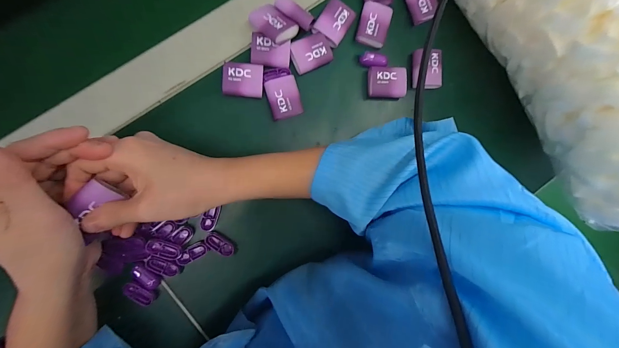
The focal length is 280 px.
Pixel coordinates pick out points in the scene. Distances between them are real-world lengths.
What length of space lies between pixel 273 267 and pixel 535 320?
0.238m

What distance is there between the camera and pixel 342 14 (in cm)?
31.3

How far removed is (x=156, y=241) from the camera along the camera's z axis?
290 millimetres

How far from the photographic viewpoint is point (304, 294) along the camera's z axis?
0.253m

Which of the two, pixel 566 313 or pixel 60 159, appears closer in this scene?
pixel 566 313

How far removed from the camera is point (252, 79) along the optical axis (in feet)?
0.991

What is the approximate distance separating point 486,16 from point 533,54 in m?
0.063

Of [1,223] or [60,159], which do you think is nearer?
[1,223]

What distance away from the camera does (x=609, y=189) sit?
0.859 ft

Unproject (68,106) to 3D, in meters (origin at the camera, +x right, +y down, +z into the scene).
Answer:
(-0.226, -0.063, 0.265)

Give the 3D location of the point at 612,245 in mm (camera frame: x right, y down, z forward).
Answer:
(1400, 329, 1301)

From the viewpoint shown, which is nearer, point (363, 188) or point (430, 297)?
point (430, 297)

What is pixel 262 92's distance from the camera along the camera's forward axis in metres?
0.310

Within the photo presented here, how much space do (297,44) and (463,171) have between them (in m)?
0.211

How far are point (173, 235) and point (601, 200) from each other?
0.428 m

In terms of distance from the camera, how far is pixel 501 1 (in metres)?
0.264

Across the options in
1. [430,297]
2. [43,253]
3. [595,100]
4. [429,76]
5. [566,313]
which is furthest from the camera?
[429,76]

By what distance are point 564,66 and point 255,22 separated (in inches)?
11.42

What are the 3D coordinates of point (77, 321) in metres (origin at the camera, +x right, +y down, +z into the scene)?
(-0.192, 0.122, 0.233)

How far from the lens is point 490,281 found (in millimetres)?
150

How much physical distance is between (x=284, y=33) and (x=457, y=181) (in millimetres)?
219

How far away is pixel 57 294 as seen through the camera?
0.209 meters

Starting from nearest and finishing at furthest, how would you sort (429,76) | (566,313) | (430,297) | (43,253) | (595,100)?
(566,313)
(430,297)
(43,253)
(595,100)
(429,76)
